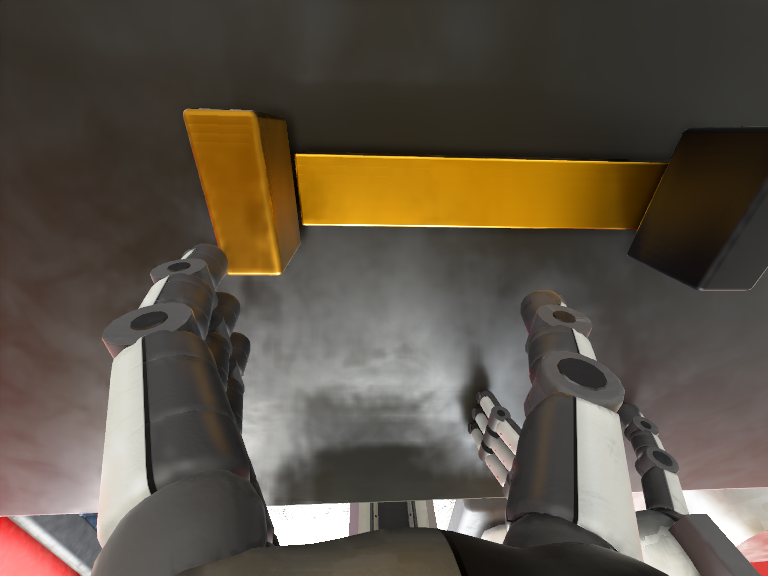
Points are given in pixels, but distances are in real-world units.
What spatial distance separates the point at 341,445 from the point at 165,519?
30.7 cm

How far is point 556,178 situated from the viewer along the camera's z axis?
0.16 metres

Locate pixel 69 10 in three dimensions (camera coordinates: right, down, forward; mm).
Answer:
(-149, -131, 134)

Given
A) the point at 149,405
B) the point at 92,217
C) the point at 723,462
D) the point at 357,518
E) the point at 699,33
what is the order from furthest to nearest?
1. the point at 357,518
2. the point at 723,462
3. the point at 92,217
4. the point at 699,33
5. the point at 149,405

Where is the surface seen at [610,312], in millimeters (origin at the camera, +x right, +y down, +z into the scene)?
(188, 20, 235)

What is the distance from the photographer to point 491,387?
0.893 ft

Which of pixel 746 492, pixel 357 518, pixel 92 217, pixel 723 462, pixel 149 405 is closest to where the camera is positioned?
pixel 149 405

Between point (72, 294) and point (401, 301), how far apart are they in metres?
0.24

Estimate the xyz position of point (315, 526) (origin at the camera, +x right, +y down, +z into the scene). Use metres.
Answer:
(-0.521, 1.815, 2.160)

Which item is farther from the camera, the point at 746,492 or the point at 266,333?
the point at 746,492

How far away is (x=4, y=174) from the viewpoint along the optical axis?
166mm

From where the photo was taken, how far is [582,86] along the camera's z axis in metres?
0.16

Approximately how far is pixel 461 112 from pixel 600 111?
0.08m

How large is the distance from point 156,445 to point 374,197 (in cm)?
14.7

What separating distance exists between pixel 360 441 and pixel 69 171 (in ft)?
1.03

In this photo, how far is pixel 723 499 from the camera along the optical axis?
101.1 centimetres

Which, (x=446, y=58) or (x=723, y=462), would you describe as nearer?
(x=446, y=58)

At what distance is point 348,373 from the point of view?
25.5 centimetres

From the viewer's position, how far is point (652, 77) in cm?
15.7

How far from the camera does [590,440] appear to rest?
65 mm

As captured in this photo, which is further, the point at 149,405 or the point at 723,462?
the point at 723,462

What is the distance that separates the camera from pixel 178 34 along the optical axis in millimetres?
140

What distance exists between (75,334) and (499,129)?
0.34 metres
